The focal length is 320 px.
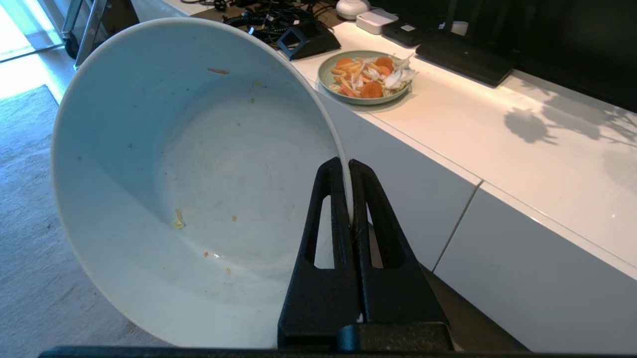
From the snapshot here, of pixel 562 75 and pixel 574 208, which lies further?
pixel 562 75

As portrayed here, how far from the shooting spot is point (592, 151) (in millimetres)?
540

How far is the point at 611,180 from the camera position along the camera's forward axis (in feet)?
1.63

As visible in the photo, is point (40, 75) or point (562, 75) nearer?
point (562, 75)

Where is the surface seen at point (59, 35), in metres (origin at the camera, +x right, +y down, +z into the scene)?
(-1.387, -0.786, 1.705)

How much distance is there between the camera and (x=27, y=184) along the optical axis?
3.521 feet

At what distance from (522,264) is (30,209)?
1323 mm

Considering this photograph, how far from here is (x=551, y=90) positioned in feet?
2.17

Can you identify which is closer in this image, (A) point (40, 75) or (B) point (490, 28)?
(B) point (490, 28)

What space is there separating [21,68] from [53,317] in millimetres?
1486

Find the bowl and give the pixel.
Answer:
[189,179]

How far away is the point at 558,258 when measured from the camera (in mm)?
453

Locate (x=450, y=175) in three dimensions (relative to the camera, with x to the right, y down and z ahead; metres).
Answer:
(0.215, -0.011, 0.524)

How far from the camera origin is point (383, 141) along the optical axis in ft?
1.97

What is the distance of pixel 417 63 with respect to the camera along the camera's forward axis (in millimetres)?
736

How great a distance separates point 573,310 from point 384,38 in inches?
27.44

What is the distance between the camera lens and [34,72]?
157.5 centimetres

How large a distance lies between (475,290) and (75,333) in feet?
2.95
